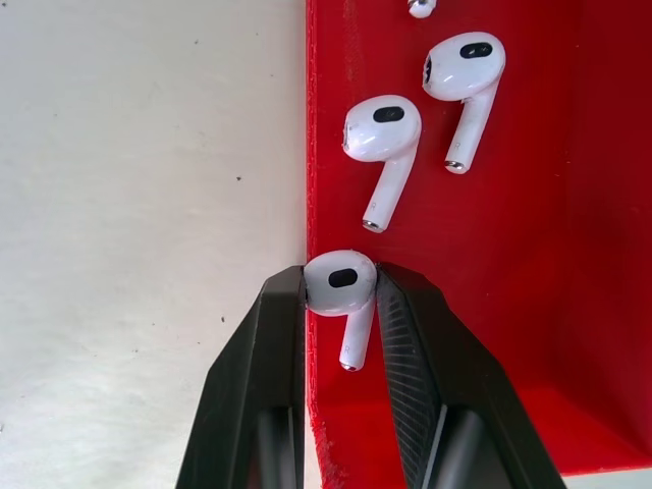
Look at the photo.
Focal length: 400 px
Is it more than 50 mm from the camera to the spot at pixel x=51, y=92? yep
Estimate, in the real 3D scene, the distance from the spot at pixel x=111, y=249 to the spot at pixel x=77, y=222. Approximately 11 mm.
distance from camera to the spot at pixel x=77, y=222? It's about 104 mm away.
